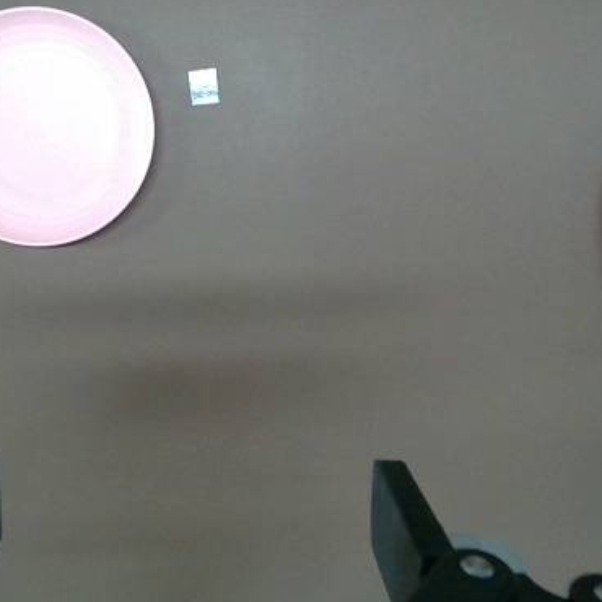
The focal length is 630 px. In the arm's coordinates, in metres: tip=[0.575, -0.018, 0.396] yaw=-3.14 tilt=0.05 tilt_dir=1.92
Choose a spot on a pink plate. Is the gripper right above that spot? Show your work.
Pink plate: at (34, 126)
Where the gripper would land: (209, 245)
Gap right in the image ≈ -0.148 m
Gap up in the image ≈ 0.107 m
Image right, in the arm's axes = (cos(yaw), sin(yaw)) = (cos(-3.14), sin(-3.14)) = (-1.000, -0.002)
Image up, in the arm's axes = (-sin(yaw), cos(yaw)) = (0.002, -1.000)
Move = gap right × image right + gap up × image up = -0.148 × (-1.000, -0.002) + 0.107 × (0.002, -1.000) = (0.148, -0.107) m
Goal = tip + move = (0.575, -0.018) + (0.148, -0.107) = (0.723, -0.125) m
Length of the move = √(0.148² + (-0.107)²) = 0.183 m
Lined up (within 0.02 m)? 0.183 ≥ 0.02, so no
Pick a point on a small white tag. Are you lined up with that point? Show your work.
Small white tag: at (204, 87)
Where the gripper would land: (209, 245)
Gap right in the image ≈ -0.002 m
Gap up in the image ≈ 0.138 m
Image right, in the arm's axes = (cos(yaw), sin(yaw)) = (cos(-3.14), sin(-3.14)) = (-1.000, -0.002)
Image up, in the arm's axes = (-sin(yaw), cos(yaw)) = (0.002, -1.000)
Move = gap right × image right + gap up × image up = -0.002 × (-1.000, -0.002) + 0.138 × (0.002, -1.000) = (0.002, -0.138) m
Goal = tip + move = (0.575, -0.018) + (0.002, -0.138) = (0.577, -0.156) m
Length of the move = √(0.002² + (-0.138)²) = 0.138 m
Lined up (within 0.02 m)? 0.138 ≥ 0.02, so no
